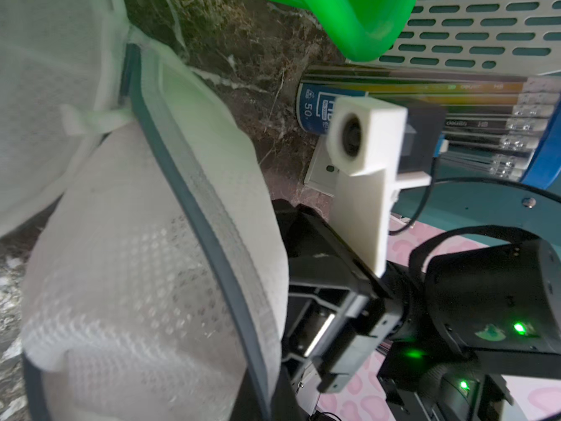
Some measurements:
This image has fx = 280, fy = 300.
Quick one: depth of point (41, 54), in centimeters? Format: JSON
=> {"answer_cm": 12}
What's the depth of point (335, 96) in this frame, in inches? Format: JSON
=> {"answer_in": 10}
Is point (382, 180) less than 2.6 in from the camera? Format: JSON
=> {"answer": false}
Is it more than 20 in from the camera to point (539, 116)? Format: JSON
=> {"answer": false}
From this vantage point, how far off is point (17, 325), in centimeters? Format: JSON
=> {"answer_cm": 15}
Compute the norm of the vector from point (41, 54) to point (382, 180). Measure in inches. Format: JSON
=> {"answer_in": 6}
